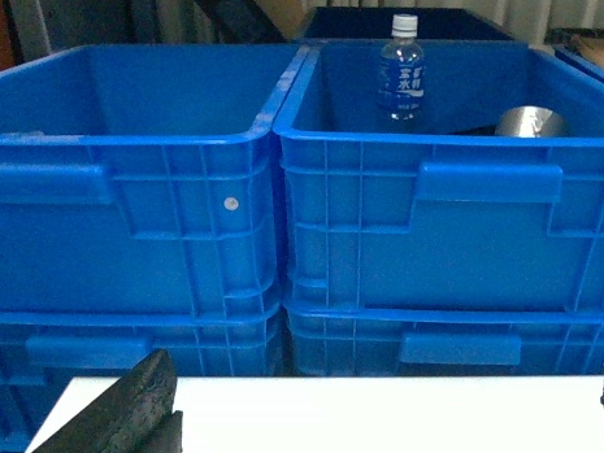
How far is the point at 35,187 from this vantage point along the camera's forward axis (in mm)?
378

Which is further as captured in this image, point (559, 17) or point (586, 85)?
point (559, 17)

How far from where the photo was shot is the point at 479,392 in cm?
41.3

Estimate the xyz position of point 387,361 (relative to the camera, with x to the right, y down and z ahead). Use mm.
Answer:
(76, 121, 458)

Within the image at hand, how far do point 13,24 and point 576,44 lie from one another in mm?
771

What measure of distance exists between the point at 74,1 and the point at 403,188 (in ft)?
2.375

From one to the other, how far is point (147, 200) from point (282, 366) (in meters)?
0.206

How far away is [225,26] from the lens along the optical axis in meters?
1.152

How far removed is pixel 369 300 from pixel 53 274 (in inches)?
9.83

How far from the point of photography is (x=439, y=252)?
0.404 meters

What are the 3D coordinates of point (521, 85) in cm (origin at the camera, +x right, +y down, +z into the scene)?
(30.7, -19.9, 71.7)

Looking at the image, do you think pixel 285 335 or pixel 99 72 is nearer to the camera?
pixel 285 335

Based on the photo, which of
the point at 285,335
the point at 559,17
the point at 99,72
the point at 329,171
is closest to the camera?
the point at 329,171

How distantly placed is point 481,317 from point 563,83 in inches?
13.15

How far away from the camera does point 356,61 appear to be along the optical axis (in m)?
0.719

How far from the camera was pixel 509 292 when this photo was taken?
0.418 meters

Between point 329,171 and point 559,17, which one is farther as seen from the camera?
point 559,17

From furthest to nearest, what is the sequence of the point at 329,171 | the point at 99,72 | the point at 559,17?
1. the point at 559,17
2. the point at 99,72
3. the point at 329,171

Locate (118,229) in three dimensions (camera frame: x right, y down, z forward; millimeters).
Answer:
(-133, 3, 397)

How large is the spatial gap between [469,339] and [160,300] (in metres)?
0.254

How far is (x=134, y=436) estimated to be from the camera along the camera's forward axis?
0.084m

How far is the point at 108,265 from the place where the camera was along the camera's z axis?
1.360 feet

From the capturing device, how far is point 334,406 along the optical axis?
0.411 metres
